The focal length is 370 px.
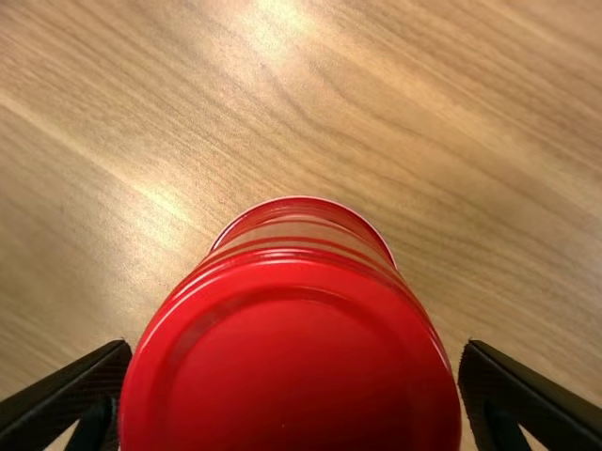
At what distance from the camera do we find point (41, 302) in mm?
180

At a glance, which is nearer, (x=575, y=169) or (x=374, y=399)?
(x=374, y=399)

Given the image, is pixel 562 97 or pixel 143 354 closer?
pixel 143 354

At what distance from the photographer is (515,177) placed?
0.174 metres

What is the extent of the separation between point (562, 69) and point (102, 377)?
0.222m

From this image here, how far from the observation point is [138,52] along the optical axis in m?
0.177

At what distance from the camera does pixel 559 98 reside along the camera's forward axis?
17.2cm

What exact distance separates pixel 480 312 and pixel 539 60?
124 millimetres

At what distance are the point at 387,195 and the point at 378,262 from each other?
0.108m

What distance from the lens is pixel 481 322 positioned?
0.176 m

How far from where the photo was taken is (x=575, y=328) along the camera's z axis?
0.573 feet

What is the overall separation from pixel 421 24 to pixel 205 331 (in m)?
0.176

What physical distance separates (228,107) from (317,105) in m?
0.043

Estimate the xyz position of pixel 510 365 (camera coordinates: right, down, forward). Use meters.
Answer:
(0.045, 0.029, 0.075)

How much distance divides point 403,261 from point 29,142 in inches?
7.58

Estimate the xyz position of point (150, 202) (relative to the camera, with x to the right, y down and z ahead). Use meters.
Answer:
(-0.071, -0.012, 0.178)

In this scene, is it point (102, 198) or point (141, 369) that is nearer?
point (141, 369)

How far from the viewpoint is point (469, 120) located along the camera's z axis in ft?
0.569

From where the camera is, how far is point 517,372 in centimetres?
7.1

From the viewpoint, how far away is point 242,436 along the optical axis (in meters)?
0.066

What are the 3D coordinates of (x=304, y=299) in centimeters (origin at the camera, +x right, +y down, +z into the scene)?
(0.2, 1.3, 6.4)
